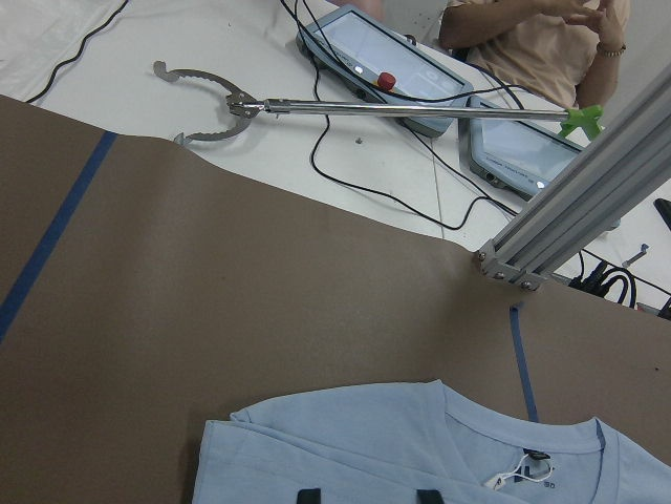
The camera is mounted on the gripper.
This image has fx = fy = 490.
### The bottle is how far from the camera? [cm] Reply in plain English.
I can't answer that: there isn't a bottle in the photo.

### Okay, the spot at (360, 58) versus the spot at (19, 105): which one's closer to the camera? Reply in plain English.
The closer one is the spot at (19, 105).

